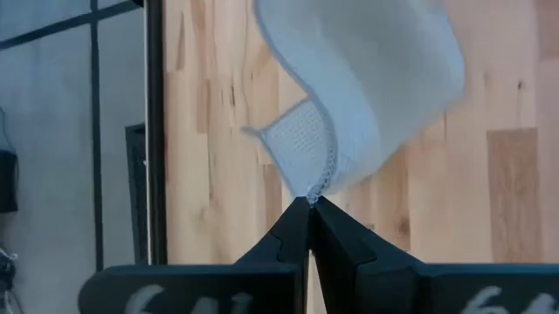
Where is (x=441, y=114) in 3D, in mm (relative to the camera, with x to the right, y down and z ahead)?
(198, -56, 349)

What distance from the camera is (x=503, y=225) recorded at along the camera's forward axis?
1.061 ft

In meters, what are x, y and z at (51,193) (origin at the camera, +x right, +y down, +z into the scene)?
(-1.640, 0.237, 1.992)

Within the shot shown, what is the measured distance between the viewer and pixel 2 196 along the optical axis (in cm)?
205.7

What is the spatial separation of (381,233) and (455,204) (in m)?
0.10

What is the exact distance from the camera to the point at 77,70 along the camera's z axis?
1.91m

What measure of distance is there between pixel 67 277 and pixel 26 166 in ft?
2.98

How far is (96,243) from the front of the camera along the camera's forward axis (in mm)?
1807

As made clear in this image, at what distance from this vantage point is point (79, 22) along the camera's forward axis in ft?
6.26

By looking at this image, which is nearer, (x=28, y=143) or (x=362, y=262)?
(x=362, y=262)

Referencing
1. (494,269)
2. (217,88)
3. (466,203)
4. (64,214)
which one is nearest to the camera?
(494,269)

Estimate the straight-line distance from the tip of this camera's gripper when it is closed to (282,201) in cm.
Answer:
32.0

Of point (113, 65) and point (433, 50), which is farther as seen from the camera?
point (113, 65)

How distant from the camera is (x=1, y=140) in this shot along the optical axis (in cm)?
220.5

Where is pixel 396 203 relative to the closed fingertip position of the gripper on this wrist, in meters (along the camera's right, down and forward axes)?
(0.138, 0.038, 0.258)

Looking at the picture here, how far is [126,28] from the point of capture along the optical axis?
1738 mm

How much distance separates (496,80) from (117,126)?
1909mm

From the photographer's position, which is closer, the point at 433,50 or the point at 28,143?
the point at 433,50

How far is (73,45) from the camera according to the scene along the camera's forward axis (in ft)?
6.31

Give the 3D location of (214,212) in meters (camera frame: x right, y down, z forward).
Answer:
(-0.113, 0.087, 0.471)

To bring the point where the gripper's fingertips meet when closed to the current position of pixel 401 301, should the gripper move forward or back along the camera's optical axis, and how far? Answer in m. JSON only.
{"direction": "back", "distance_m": 0.069}

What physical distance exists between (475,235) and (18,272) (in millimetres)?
2954

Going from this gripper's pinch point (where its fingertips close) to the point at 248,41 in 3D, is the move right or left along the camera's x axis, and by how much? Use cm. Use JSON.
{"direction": "left", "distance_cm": 6.4}

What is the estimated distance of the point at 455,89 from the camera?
0.34 meters

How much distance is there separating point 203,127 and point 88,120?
1.79 metres

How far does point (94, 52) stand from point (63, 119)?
1.744 ft

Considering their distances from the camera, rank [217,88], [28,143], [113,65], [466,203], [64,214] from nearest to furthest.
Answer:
[466,203], [217,88], [113,65], [64,214], [28,143]
